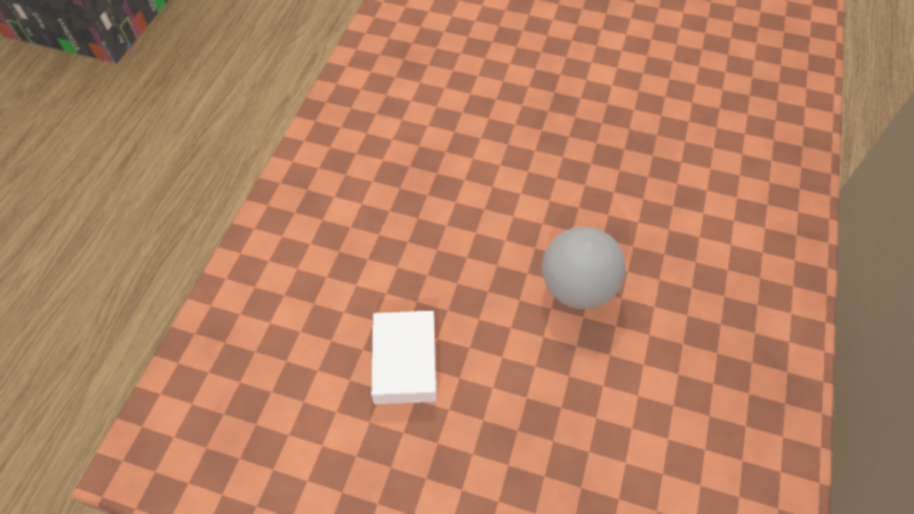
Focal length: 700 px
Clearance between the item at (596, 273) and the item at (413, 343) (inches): 3.6 inches
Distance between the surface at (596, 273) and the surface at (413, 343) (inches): 5.9 inches
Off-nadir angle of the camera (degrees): 32°
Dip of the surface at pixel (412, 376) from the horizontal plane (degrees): 0°
